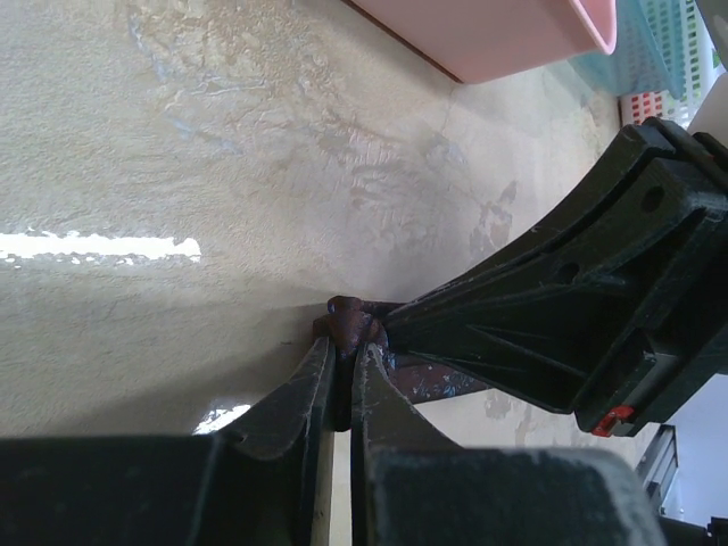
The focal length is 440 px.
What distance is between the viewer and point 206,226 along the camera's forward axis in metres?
0.148

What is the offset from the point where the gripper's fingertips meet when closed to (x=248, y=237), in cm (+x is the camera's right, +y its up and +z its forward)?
(-3.6, 3.9, 1.2)

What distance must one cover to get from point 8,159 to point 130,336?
0.178 ft

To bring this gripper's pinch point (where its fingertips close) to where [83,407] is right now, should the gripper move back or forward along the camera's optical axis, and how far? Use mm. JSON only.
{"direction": "back", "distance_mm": 30}

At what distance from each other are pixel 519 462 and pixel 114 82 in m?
0.148

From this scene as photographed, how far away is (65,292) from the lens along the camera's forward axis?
0.384ft

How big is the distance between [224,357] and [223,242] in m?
0.039

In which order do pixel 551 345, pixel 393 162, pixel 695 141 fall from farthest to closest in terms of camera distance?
pixel 393 162 > pixel 551 345 > pixel 695 141

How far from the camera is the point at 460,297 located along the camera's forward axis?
16.9 centimetres

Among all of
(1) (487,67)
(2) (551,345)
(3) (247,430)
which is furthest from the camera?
(1) (487,67)

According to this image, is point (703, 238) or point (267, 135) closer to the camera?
point (703, 238)

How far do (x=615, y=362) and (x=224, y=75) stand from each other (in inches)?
6.70

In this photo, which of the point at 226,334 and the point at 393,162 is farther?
the point at 393,162

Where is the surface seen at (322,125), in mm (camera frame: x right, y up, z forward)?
(-21, 65, 191)

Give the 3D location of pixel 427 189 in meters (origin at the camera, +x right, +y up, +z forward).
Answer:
(0.031, 0.049, 0.248)

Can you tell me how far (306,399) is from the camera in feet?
0.303

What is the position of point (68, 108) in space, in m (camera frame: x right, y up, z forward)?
(-0.083, 0.046, 0.120)

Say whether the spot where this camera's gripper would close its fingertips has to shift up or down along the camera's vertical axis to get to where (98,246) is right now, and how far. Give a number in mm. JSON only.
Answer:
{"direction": "up", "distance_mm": 33}

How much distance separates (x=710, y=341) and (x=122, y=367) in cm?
17.1

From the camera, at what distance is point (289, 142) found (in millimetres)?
177

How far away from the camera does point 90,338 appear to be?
0.397 feet

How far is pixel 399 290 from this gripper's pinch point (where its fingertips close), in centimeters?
8.2

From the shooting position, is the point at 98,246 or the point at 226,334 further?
the point at 226,334

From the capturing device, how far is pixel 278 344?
167 mm

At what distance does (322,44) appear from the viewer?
0.636 ft

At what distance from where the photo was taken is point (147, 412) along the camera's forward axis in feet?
0.429

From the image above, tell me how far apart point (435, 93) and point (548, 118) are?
0.194m
